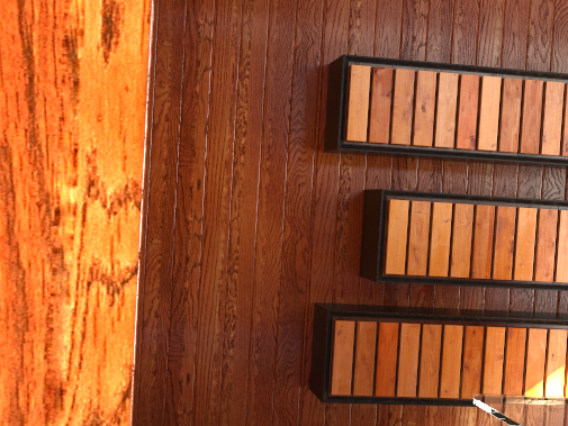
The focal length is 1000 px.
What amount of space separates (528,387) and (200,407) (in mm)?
1420

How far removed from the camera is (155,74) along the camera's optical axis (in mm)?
4300

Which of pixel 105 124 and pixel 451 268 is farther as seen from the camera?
pixel 451 268

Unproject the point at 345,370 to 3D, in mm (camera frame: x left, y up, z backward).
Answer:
(-257, -654, -4120)

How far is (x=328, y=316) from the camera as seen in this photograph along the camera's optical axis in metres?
4.13

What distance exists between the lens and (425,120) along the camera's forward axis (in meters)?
4.16

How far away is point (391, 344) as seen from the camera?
415cm

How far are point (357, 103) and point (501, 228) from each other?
81cm

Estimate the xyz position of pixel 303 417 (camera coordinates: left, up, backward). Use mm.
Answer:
(-85, -914, -4422)

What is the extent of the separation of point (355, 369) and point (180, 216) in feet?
3.28

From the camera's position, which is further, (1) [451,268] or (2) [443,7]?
(2) [443,7]

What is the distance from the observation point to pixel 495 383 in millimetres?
4223

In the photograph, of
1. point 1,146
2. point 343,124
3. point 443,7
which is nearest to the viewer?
point 1,146

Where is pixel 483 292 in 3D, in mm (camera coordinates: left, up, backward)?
(-910, -365, -4540)

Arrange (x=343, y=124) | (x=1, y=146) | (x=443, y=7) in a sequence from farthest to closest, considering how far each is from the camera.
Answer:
1. (x=443, y=7)
2. (x=343, y=124)
3. (x=1, y=146)

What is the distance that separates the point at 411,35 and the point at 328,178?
0.74m

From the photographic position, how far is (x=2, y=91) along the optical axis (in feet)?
2.84

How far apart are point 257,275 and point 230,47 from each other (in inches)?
39.3

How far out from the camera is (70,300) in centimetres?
88

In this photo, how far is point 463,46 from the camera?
4.51m

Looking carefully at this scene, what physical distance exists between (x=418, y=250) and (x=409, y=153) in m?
0.41

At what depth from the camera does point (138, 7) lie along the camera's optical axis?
0.88 m

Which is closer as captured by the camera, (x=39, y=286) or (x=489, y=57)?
(x=39, y=286)
